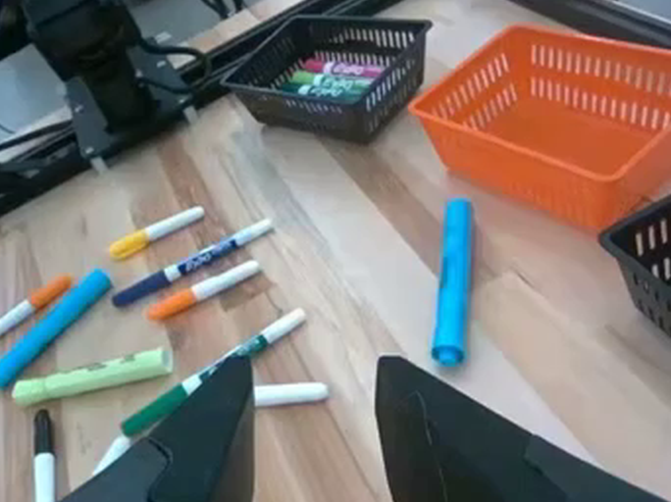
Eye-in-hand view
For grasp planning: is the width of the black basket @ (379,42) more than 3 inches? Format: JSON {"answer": true}
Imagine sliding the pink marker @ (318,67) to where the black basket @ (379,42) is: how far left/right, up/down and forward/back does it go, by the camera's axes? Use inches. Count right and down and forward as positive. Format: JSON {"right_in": 1.9, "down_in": -0.3, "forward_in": -1.8}
